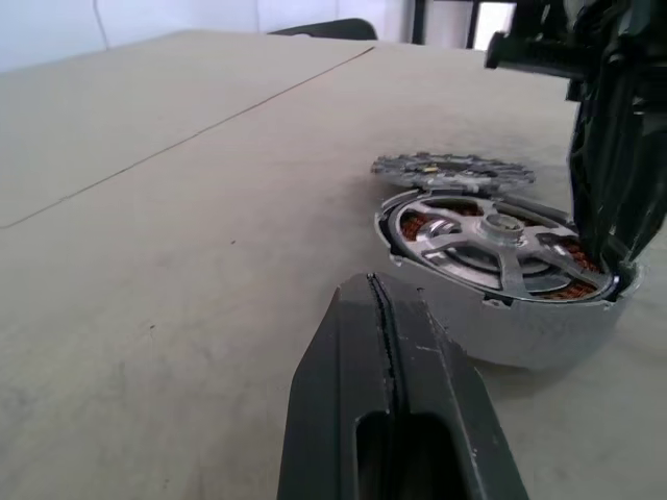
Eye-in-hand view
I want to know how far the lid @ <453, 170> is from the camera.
Somewhere near 9.3 in.
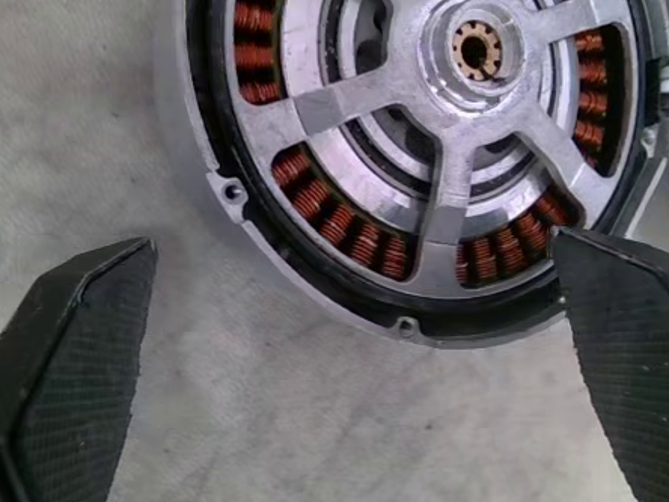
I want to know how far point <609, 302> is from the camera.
Somewhere near 3.4 in.
